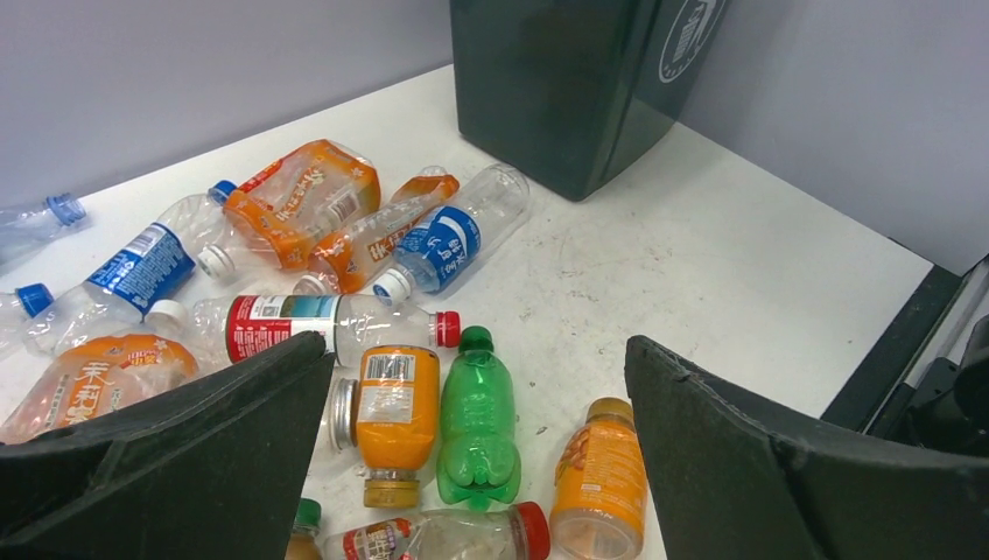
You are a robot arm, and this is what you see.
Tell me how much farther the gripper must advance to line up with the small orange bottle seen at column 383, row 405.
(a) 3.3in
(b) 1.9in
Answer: a
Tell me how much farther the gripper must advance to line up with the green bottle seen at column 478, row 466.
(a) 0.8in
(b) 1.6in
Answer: b
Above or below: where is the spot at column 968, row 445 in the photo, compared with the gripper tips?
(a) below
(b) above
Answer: a
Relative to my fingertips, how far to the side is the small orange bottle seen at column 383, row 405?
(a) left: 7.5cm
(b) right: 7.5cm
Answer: a
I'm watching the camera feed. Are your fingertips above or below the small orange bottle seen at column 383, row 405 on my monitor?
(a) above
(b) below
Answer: a
